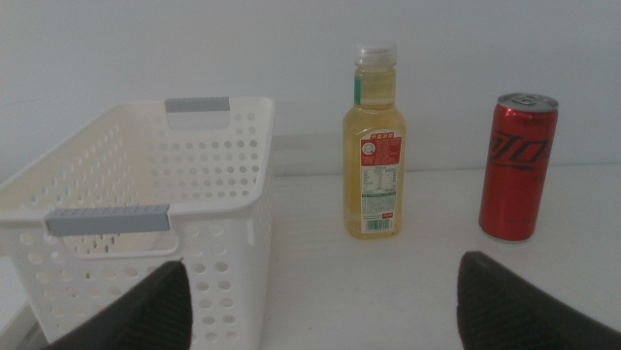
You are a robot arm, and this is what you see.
How far from the camera would you say the dustbin seen at (147, 224) is?
25.6 centimeters.

For the spot at (227, 75) and the spot at (385, 227), whose distance to the camera is larger?
The spot at (227, 75).

Next, the distance between the spot at (227, 75) and the dustbin seen at (147, 224).
35.8 centimeters.

Quick one: depth of the spot at (607, 313)?
37.1 centimeters.

